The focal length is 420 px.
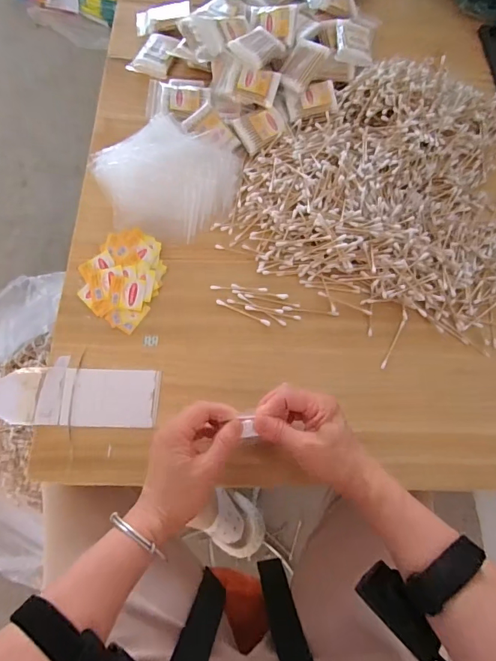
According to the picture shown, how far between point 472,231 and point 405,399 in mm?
251

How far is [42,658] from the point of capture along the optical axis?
288 millimetres

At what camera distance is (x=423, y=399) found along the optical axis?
1.597 ft

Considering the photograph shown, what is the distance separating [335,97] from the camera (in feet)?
1.933

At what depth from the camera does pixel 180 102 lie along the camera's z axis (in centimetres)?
57.3

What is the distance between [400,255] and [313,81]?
11.34 inches

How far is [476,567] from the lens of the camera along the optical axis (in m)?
0.322

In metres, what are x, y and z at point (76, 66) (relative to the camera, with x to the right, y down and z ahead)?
(-0.564, -0.867, 1.301)

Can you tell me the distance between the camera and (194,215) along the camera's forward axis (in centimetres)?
53.5

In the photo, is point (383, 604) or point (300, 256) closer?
point (383, 604)

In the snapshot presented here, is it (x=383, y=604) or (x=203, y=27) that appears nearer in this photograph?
(x=383, y=604)

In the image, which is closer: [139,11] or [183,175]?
[183,175]

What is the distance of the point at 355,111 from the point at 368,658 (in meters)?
0.651

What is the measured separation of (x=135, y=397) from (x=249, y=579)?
0.251 meters

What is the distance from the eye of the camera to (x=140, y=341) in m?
0.493

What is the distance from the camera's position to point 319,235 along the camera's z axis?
0.527 meters

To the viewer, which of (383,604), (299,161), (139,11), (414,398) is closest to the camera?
(383,604)

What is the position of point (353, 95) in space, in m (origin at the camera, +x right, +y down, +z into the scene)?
(0.153, -0.340, 0.584)

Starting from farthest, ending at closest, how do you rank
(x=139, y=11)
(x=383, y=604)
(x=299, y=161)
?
(x=139, y=11)
(x=299, y=161)
(x=383, y=604)

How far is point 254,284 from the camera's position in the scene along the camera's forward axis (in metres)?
0.521

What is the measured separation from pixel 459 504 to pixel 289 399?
2.224 ft

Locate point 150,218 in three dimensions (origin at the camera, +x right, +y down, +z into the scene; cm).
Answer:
(-12.6, -14.6, 52.8)

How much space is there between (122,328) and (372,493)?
315 millimetres
